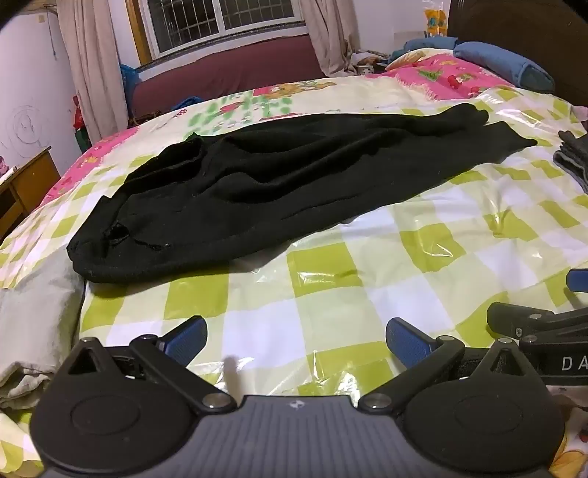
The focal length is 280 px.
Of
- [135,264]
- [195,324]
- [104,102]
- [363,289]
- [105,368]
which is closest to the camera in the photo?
[105,368]

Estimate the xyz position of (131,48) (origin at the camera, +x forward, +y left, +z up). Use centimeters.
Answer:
(153.2, 142.3, 178.8)

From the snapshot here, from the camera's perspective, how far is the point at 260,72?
5.693 ft

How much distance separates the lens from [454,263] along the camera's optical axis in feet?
0.69

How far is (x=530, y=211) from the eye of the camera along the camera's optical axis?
23.3 centimetres

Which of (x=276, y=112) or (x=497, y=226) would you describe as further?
(x=276, y=112)

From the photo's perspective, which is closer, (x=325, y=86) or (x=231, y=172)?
(x=231, y=172)

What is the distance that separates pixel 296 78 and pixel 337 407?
2.19m

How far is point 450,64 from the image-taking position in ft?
2.20

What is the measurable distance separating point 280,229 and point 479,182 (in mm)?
258

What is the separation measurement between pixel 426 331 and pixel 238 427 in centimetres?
16.1

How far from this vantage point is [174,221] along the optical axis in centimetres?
30.1

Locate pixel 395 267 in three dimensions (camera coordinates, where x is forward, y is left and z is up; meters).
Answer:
(0.219, -0.083, -0.010)

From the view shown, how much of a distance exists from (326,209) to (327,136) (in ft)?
0.56

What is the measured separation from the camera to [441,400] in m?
0.05

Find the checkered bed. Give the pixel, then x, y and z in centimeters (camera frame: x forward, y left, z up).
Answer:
(368,279), at (21.4, -5.7, -1.9)

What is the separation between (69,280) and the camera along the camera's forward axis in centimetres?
23.8

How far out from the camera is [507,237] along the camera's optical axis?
0.22 meters
